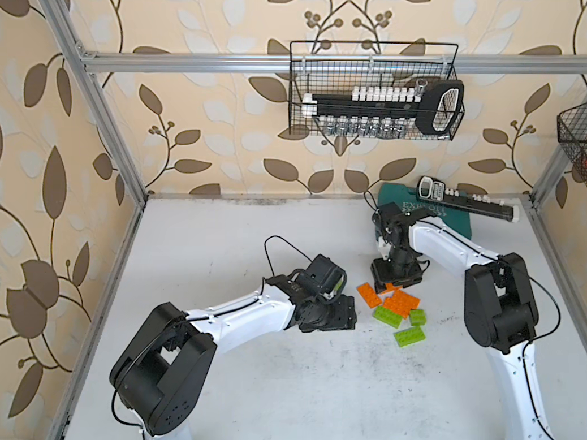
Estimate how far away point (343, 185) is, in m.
1.24
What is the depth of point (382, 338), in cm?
94.9
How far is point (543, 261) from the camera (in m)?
1.09
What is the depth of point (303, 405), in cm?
86.2
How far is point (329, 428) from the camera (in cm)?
83.1
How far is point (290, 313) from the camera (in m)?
0.64
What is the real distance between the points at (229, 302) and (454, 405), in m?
0.56
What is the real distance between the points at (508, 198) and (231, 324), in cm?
98.7
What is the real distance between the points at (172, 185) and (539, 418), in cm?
107.2
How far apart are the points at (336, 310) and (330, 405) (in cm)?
20.8
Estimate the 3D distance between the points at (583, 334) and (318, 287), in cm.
69.1
